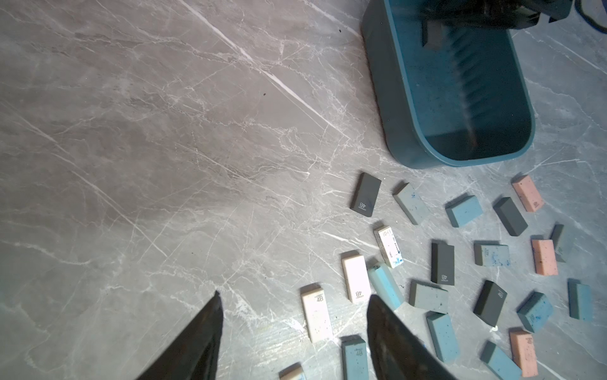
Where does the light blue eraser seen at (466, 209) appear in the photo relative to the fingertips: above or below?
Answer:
Above
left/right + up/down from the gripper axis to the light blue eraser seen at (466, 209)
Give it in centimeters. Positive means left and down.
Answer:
-22.1, 6.2
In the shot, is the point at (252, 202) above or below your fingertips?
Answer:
Above
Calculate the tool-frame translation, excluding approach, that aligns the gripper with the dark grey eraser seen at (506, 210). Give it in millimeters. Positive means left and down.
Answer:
-287, 70
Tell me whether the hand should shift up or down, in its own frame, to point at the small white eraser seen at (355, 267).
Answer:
down
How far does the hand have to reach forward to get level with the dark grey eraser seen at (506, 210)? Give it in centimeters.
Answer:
18.2
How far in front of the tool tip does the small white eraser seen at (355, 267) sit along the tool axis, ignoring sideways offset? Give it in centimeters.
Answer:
11.1
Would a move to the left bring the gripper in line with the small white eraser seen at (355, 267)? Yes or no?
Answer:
No
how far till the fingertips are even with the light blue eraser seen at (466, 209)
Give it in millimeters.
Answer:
172
